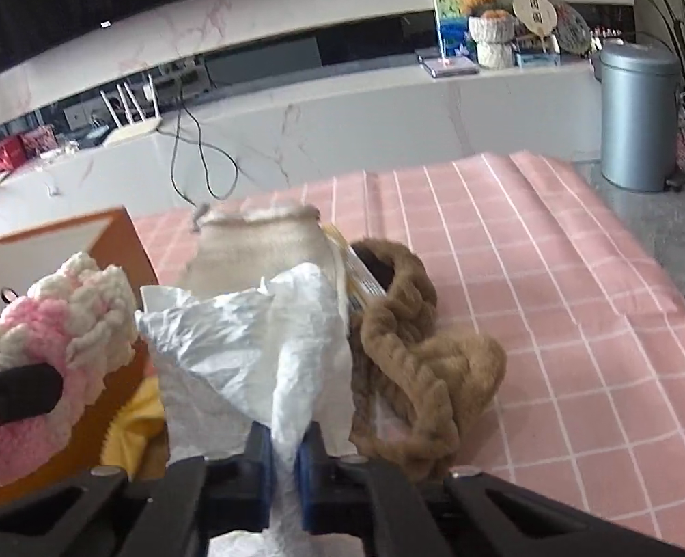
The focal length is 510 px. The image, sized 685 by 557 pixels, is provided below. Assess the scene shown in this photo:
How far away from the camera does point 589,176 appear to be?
1.440 metres

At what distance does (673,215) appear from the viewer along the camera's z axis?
119.8cm

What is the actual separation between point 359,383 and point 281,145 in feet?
4.301

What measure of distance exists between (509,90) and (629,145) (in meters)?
0.390

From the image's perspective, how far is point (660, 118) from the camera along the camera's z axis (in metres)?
1.185

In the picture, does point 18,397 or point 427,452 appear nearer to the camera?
point 18,397

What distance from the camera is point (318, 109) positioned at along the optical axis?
1.468 meters

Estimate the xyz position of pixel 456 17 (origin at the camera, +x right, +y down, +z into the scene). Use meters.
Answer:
(0.390, -0.855, 1.500)

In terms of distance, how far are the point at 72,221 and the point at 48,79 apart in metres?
1.664

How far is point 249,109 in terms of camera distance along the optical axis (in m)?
1.497

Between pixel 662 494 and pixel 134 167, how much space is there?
1.665 metres

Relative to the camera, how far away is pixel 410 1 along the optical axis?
150.4 centimetres

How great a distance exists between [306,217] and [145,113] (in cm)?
153.0

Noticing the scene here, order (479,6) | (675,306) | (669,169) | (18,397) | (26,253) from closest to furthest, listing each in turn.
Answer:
(18,397)
(675,306)
(26,253)
(669,169)
(479,6)

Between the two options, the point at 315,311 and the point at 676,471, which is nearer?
the point at 315,311

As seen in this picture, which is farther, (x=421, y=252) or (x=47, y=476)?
(x=421, y=252)

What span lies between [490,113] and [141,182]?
44.80 inches

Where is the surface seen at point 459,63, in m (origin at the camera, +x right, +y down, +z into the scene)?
(0.378, -0.675, 1.491)

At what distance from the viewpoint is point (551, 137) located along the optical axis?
4.851 feet

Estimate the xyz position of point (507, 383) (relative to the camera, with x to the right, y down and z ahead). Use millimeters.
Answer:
(112, 69, 327)

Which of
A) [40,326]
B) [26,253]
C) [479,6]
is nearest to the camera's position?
[40,326]

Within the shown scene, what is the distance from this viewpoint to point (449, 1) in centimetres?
147.4

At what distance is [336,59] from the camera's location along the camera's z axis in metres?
1.630
